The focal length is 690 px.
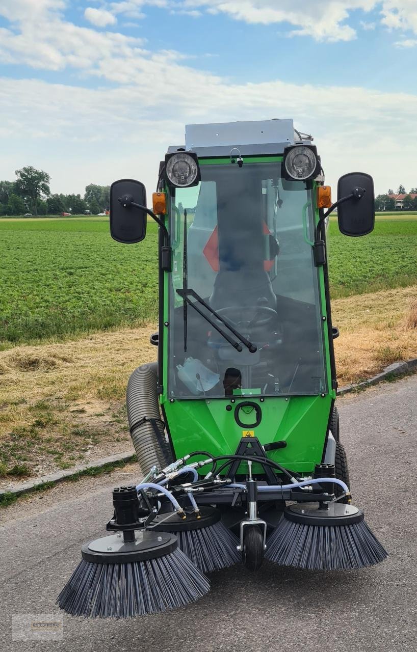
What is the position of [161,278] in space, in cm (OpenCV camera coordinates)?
(-30, -31, 440)

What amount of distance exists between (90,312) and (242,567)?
13.9 meters

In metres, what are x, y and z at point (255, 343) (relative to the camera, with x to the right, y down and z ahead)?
(0.30, 0.11, 4.32)

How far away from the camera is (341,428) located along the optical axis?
24.1 feet

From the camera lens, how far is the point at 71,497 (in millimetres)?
5551

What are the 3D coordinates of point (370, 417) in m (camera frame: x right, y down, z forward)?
(1.84, 1.04, 7.80)

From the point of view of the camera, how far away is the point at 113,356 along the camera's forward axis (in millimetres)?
11195

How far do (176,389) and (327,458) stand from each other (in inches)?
41.4

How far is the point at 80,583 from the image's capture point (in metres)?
3.15

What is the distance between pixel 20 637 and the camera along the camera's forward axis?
334 centimetres

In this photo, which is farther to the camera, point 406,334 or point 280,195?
point 406,334

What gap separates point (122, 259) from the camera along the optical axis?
32969 millimetres

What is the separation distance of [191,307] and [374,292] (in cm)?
1790

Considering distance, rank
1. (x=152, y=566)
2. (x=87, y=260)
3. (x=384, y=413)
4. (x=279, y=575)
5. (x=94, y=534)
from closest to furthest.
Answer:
(x=152, y=566) → (x=279, y=575) → (x=94, y=534) → (x=384, y=413) → (x=87, y=260)

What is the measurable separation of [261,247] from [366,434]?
345 centimetres

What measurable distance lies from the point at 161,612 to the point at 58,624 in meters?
0.56

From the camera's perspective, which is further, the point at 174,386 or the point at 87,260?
the point at 87,260

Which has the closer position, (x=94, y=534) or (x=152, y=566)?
(x=152, y=566)

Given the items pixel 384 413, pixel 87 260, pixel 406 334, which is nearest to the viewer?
pixel 384 413

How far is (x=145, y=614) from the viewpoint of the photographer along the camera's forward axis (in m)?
3.00

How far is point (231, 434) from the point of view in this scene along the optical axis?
13.8 ft

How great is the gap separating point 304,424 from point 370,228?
126cm

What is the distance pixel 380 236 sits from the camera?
145 feet
